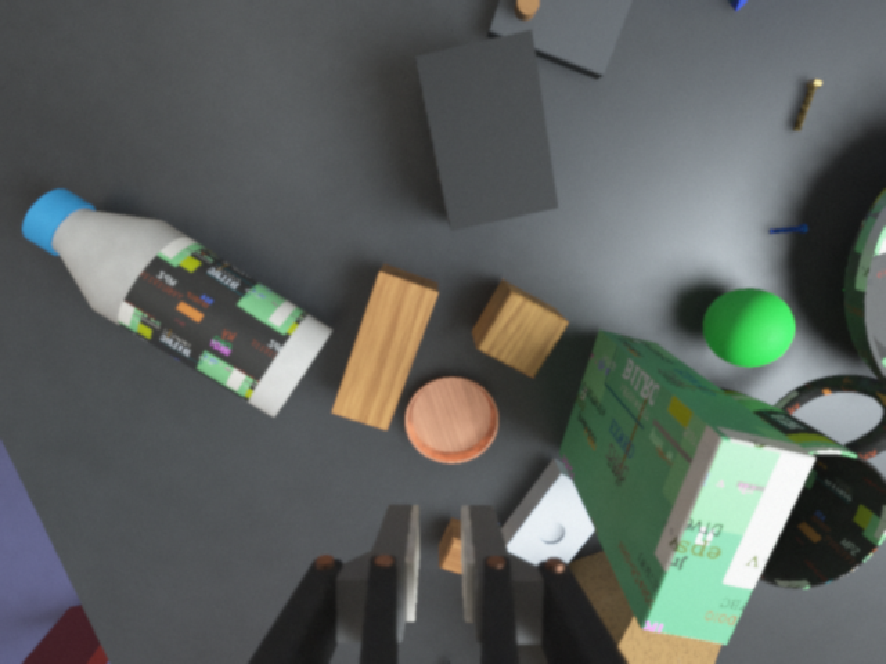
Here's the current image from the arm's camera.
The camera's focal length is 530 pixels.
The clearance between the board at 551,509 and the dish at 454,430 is 4.3 cm.
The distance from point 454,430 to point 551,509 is 7.5 cm.
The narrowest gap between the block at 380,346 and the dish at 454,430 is 0.8 cm.
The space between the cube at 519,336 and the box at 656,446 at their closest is 3.0 cm.
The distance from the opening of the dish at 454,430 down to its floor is 0.7 cm.
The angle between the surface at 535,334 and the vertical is 90 degrees.
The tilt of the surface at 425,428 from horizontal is 0 degrees.
